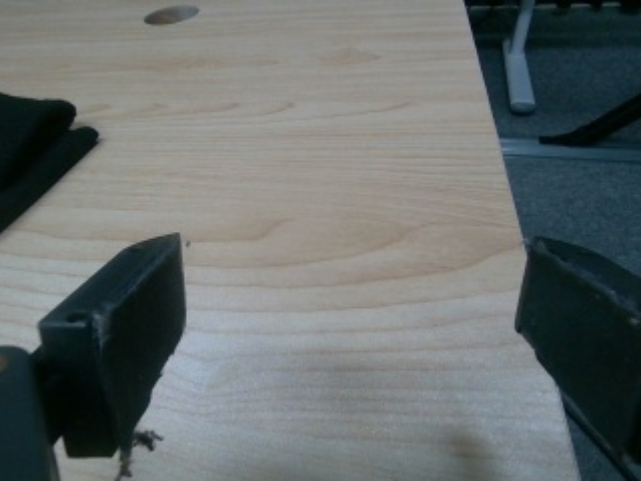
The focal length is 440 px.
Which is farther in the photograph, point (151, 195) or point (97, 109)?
point (97, 109)

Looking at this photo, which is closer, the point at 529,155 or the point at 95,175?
the point at 95,175

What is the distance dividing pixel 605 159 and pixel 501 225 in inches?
47.47

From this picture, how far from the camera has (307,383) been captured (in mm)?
131

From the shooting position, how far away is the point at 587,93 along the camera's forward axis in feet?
4.56

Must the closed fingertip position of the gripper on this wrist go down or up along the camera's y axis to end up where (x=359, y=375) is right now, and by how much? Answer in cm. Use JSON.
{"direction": "down", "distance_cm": 3.4}

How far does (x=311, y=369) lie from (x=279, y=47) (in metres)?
0.25

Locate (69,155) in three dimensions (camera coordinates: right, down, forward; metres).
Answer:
(-0.131, -0.044, 0.222)

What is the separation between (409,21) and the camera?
12.89 inches

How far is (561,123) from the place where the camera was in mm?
1282

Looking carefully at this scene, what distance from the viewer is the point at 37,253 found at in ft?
0.59

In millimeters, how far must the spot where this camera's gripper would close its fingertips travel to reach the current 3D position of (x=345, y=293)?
43

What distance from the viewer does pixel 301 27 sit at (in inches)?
13.27

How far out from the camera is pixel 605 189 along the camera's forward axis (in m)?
1.07

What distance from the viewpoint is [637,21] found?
175.0 centimetres

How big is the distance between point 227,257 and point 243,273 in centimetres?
1.1

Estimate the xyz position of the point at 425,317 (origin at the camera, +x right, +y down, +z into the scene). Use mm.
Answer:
(35, 26, 145)

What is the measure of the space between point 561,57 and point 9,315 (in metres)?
1.85

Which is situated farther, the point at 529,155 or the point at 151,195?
the point at 529,155

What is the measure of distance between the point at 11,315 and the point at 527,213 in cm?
107.2

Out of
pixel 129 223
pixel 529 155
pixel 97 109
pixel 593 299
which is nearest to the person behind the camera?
pixel 593 299

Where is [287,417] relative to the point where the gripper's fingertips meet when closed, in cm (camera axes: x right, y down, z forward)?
(-1.5, 4.4, 1.2)

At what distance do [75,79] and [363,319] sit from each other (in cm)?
28.3

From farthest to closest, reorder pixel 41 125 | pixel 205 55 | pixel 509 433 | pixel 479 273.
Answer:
pixel 205 55
pixel 41 125
pixel 479 273
pixel 509 433

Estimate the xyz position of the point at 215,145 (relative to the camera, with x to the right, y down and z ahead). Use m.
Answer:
(-0.056, -0.050, 0.227)

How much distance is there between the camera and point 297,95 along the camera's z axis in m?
0.26

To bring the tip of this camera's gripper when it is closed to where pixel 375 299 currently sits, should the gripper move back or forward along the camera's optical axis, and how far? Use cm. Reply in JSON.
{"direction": "forward", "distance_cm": 3.9}
